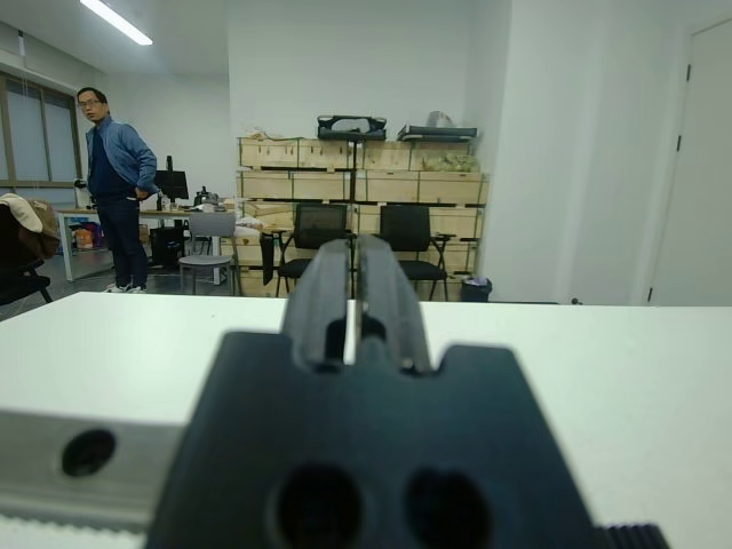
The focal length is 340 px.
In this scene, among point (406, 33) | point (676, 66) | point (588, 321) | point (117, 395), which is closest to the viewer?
point (117, 395)

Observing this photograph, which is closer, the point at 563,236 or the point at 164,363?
the point at 164,363

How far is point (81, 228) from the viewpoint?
380.1 cm

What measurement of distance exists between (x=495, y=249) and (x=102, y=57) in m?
4.825

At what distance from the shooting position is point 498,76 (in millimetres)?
2391

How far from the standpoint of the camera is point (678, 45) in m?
2.148

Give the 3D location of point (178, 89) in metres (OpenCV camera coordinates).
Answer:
(-1.981, -2.213, 3.990)

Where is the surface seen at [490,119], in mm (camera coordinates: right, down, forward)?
(1068, -1163, 2500)

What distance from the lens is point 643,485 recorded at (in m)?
0.231

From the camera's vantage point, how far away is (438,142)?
2793mm

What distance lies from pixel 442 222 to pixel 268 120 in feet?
5.891

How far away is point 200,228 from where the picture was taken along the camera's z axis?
245.3cm

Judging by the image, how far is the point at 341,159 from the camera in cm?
275.9

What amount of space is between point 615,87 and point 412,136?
4.587 feet

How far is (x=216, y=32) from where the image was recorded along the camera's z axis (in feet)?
11.014

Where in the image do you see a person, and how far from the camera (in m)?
(116, 172), 2.361 m

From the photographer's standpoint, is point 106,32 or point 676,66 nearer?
point 676,66

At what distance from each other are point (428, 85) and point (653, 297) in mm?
2391
